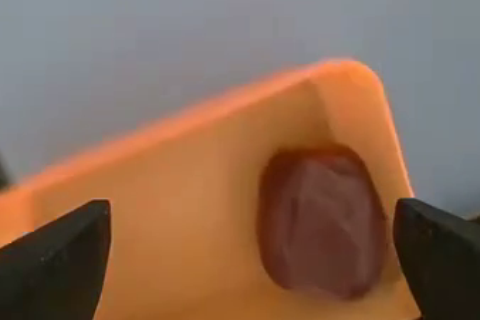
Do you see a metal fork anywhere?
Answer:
No
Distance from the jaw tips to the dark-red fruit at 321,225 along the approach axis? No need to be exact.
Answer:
About 107 millimetres
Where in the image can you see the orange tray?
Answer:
178,236
